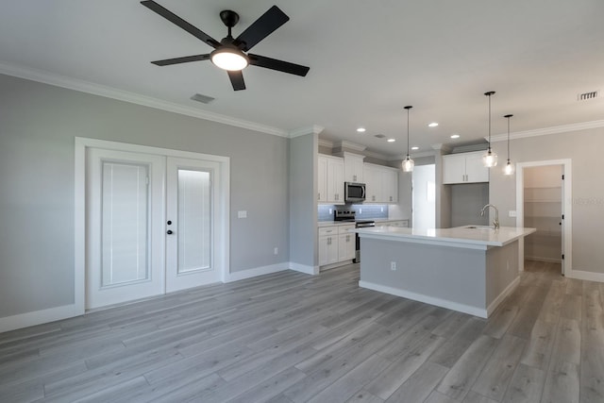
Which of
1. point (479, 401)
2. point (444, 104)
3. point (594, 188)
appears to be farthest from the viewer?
point (594, 188)

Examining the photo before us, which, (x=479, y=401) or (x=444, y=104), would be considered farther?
(x=444, y=104)

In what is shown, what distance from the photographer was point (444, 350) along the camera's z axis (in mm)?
2623

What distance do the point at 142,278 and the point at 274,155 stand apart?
305cm

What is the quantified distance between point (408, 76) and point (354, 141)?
3231 mm

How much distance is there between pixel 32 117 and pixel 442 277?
5272 mm

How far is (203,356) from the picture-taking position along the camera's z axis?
254 centimetres

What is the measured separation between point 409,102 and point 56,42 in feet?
13.1

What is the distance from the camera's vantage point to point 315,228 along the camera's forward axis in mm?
5375

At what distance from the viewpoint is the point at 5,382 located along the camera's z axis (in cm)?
217

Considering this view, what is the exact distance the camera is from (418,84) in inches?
134

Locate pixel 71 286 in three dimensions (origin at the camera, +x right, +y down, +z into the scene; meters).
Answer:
(-2.77, 1.02, 3.39)

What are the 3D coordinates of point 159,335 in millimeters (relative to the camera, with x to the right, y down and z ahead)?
(-1486, 1393, 2941)

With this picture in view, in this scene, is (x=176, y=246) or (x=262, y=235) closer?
(x=176, y=246)

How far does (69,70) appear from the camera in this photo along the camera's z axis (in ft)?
10.2

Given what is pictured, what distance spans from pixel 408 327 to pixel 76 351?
3.31 meters

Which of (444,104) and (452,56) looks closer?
(452,56)

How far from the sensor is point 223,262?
479 centimetres

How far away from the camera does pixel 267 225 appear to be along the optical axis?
213 inches

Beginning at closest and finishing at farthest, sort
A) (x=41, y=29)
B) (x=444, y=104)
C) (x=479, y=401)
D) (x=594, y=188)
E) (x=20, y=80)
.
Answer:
(x=479, y=401), (x=41, y=29), (x=20, y=80), (x=444, y=104), (x=594, y=188)

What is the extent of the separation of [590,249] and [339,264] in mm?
4396

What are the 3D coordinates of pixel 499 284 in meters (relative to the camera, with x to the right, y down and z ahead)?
(2.71, 1.14, 3.87)

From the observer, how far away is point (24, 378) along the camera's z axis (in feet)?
7.30
